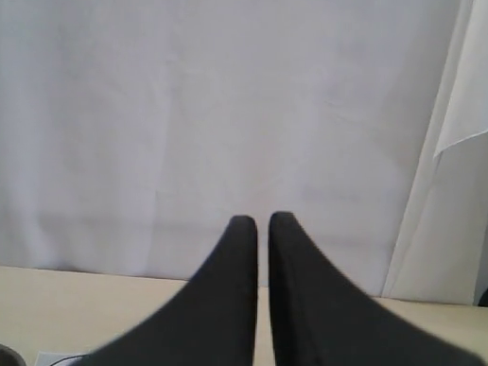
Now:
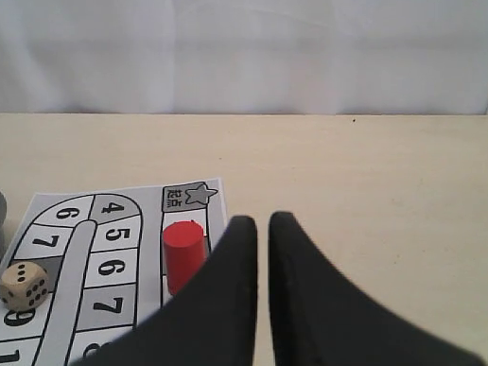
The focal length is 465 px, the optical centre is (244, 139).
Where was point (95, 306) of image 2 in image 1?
out of view
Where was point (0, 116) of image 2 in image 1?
[4, 270]
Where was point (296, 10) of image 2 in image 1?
[245, 210]
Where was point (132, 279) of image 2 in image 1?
out of view
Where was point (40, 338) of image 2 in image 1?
out of view
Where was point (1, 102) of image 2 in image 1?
[6, 257]
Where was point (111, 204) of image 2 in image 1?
out of view
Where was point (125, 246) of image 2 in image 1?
out of view
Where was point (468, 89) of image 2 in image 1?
[367, 275]
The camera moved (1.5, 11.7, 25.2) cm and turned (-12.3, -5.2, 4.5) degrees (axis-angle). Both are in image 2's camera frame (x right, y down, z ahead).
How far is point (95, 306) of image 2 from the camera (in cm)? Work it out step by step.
Match in image 1: out of view, so can't triangulate
Depth by eye ~ 38.4 cm
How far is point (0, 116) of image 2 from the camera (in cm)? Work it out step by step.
Match in image 1: (4, 270)
Lens distortion: small
Corrected for the turn = (4, 270) rotated by (12.3, 5.2, -4.5) degrees = (69, 179)
Disparity in x = 69 - 0 = 69 px
Pixels from centre = 69 - 244 = -175 px
Depth = (focal length * move right - pixels from centre * move ahead) / disparity = (465 * 1.5 - (-175) * 25.2) / 69 = (697.5 - (-4410)) / 69 = 5107.5 / 69 = 74.0 cm
